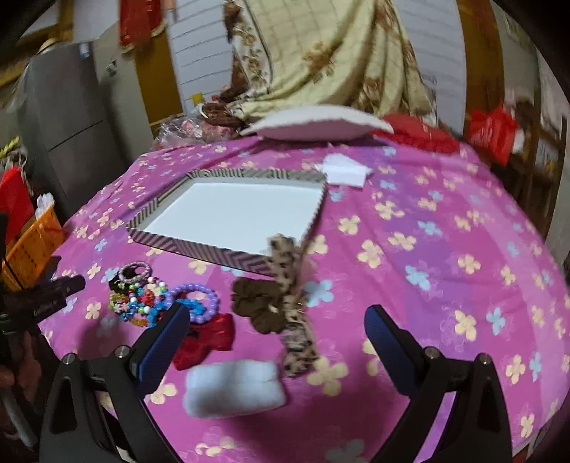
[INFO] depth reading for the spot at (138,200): 485 mm.
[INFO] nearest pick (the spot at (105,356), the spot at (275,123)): The spot at (105,356).
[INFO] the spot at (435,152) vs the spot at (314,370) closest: The spot at (314,370).
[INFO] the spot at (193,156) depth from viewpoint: 718 mm.
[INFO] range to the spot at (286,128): 553 mm.
